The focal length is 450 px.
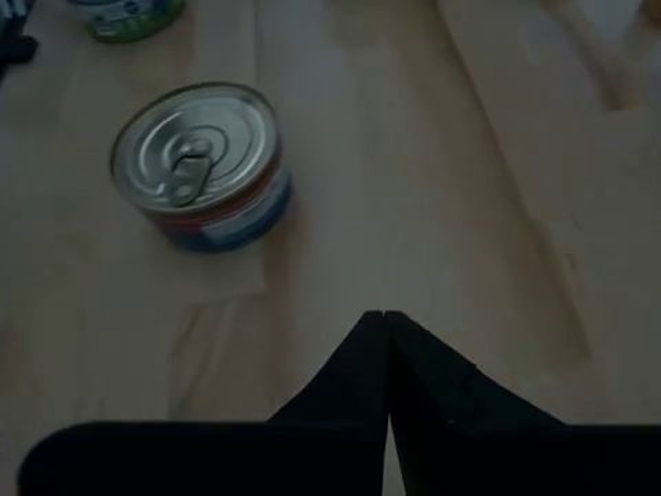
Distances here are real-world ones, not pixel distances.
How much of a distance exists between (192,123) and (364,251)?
10.9 cm

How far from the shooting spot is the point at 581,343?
0.189 meters

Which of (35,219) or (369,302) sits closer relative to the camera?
(369,302)

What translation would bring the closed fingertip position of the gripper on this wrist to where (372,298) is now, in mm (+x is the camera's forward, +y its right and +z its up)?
(105, 6, -5)

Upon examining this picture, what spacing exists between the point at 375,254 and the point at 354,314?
0.034 meters

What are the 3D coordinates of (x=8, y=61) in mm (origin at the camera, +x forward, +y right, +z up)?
(350, -246, 143)

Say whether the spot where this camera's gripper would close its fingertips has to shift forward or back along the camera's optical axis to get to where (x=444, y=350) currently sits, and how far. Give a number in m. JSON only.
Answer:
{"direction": "back", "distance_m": 0.027}

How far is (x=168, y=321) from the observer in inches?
8.71

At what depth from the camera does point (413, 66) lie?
292 mm

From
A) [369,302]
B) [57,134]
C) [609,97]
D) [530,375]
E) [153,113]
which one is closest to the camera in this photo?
[530,375]

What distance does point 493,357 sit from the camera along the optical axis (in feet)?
0.627

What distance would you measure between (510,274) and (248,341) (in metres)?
0.127

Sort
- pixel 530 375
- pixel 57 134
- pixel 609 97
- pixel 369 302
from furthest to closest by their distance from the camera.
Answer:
pixel 57 134 → pixel 609 97 → pixel 369 302 → pixel 530 375

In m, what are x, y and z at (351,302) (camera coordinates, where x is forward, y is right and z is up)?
(0.213, 0.010, -0.026)

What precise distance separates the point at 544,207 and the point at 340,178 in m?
0.109

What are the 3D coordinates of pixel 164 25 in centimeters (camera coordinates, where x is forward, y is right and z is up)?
(35.1, -12.8, 17.2)

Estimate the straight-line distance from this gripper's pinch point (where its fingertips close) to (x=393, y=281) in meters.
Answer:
0.109

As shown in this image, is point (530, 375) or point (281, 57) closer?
point (530, 375)

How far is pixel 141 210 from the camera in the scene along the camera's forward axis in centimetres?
21.0

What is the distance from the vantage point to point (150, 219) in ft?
0.709

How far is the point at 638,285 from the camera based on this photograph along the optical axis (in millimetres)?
198

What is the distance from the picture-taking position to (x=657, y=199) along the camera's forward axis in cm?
22.0

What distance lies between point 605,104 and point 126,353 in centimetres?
29.3

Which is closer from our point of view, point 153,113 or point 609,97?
point 153,113

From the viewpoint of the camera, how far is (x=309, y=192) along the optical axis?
25.1 centimetres

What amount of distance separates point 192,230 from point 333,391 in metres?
0.167

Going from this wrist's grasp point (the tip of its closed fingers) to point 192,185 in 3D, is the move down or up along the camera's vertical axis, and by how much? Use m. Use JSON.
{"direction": "up", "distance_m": 0.048}
